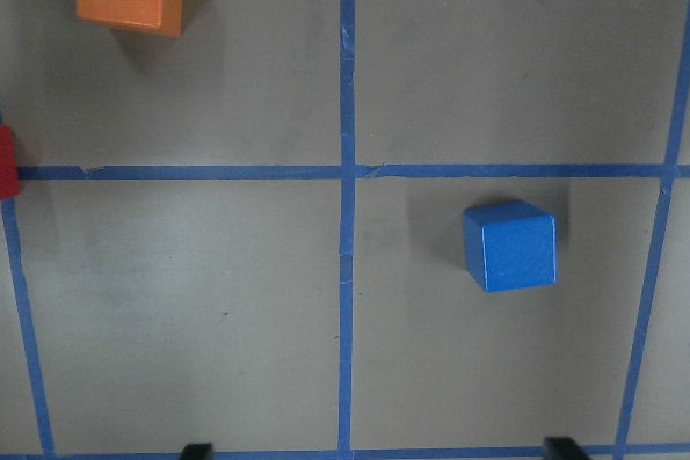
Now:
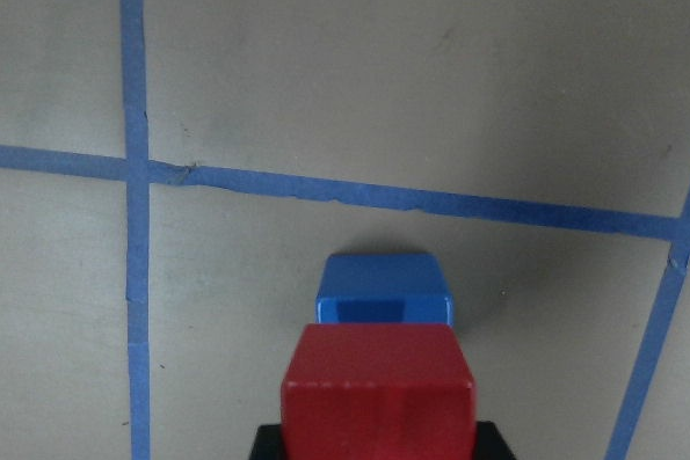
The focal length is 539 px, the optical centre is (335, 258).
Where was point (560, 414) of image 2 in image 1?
[608, 293]
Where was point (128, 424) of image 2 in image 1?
[338, 338]
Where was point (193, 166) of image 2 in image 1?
[382, 165]
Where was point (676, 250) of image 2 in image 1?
[664, 183]
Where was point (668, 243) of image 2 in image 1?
[659, 179]
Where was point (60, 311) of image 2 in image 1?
[297, 266]
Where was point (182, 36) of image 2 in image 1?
[376, 90]
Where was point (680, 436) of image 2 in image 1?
[680, 298]
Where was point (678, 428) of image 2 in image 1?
[679, 292]
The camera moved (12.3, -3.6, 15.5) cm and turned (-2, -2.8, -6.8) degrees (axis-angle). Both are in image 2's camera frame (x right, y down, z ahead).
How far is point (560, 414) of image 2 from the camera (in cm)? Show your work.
In image 1: (608, 293)
Lens distortion: small
With the camera's turn undone = (608, 293) rotated by (2, 2.8, 6.8) degrees = (636, 309)
Parallax in y = 309 - 414 = -105 px
Pixels from centre = 309 - 258 = 51 px
Depth = (focal length * move down - pixels from centre * move ahead) / parallax = (539 * (-3.6) - 51 * 15.5) / (-105) = (-1940.4 - 790.5) / (-105) = -2730.9 / (-105) = 26.0 cm
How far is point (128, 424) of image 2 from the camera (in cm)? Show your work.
In image 1: (338, 338)
Lens distortion: small
With the camera's turn undone = (338, 338) rotated by (2, 2.8, 6.8) degrees = (356, 320)
Parallax in x = 356 - 128 = 228 px
Pixels from centre = 356 - 335 = 21 px
Depth = (focal length * move right - pixels from centre * move ahead) / parallax = (539 * 12.3 - 21 * 15.5) / 228 = (6629.7 - 325.5) / 228 = 6304.2 / 228 = 27.6 cm
